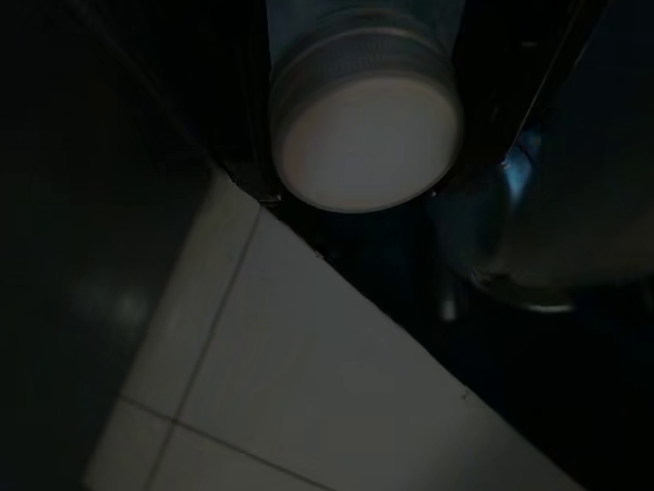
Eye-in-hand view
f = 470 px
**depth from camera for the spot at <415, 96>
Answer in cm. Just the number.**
7.2

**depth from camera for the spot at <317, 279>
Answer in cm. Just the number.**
63.6

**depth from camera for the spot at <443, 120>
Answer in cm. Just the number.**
7.6

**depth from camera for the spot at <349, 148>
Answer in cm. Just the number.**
7.9

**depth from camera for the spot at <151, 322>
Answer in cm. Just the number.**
58.4

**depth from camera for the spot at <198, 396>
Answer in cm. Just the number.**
63.5

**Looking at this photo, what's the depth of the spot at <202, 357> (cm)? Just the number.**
64.6

